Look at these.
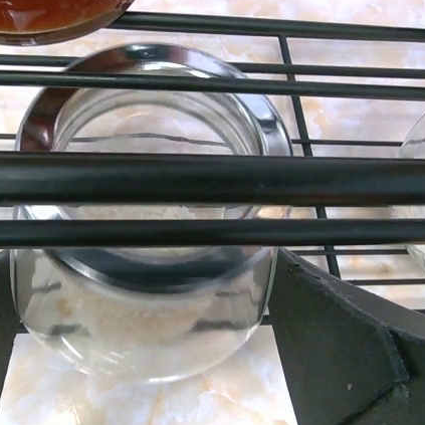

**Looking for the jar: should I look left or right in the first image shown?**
Left.

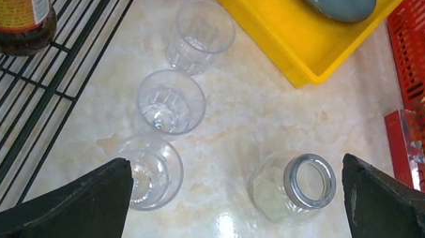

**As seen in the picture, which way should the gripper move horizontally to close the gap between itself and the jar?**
Right.

